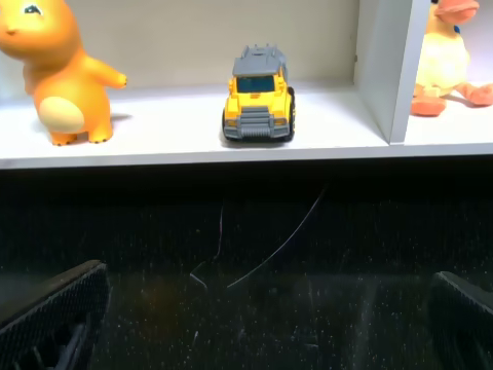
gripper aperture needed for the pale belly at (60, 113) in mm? 41
